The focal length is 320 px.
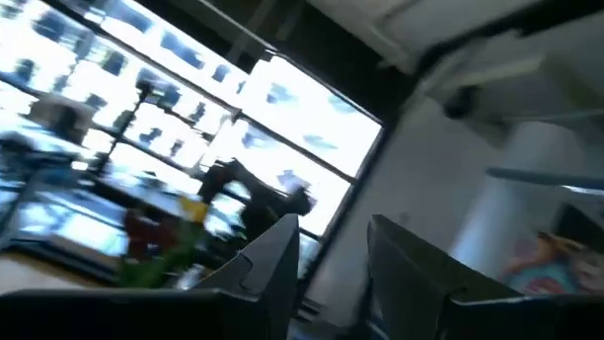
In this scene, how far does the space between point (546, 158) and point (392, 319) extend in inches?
162.65

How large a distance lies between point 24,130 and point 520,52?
379.9 cm

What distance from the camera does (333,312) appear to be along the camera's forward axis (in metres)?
3.795

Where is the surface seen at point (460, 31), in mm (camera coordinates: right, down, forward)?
(1428, -1250, 2859)

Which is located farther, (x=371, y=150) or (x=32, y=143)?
(x=371, y=150)

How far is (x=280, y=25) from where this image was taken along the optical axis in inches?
136.25

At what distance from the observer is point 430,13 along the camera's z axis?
282.1 cm

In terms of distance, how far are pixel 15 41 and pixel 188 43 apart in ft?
4.950

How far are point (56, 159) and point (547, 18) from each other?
3436 millimetres

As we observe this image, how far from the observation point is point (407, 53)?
3480 millimetres

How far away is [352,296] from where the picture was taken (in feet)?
12.625

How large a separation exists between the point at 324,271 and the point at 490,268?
1.771 meters

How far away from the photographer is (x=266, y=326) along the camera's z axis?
6.0 cm

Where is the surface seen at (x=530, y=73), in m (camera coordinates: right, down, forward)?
(2.034, -0.857, 2.807)

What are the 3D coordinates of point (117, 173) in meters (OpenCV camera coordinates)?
(-0.761, 0.014, 1.319)

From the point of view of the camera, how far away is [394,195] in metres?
3.894

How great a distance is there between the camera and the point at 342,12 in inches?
131.69

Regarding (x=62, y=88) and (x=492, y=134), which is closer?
(x=62, y=88)

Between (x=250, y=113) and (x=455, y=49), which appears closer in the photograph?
(x=455, y=49)

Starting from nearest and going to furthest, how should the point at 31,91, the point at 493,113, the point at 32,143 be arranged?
the point at 32,143 < the point at 31,91 < the point at 493,113

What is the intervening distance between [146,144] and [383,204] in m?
2.745

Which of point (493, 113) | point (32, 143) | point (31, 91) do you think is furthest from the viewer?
point (493, 113)

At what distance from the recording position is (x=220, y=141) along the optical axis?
356.8cm
